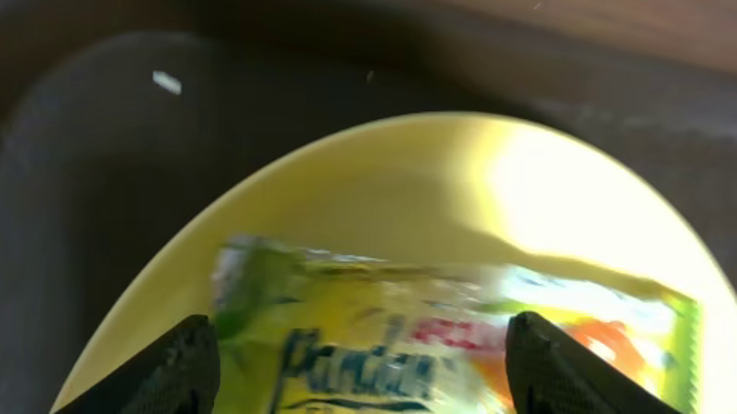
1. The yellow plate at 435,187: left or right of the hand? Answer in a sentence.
From the hand's current position, the yellow plate at 435,187 is to the right.
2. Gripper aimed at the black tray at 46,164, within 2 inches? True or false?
False.
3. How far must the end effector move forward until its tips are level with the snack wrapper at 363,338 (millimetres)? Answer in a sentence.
The gripper's remaining advance to be level with the snack wrapper at 363,338 is 12 millimetres.
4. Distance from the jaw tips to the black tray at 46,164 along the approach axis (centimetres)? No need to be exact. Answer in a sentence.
Counting only the direction the gripper points, the black tray at 46,164 is ahead of the jaw tips by 3 centimetres.
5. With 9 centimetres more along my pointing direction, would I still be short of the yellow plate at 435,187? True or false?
False.
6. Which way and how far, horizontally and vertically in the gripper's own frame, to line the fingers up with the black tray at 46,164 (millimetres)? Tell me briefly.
Move the gripper 69 millimetres left and 24 millimetres up.
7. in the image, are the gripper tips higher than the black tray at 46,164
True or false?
False.
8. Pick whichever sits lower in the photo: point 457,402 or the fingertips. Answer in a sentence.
In the photo, point 457,402 appears lower than the fingertips.
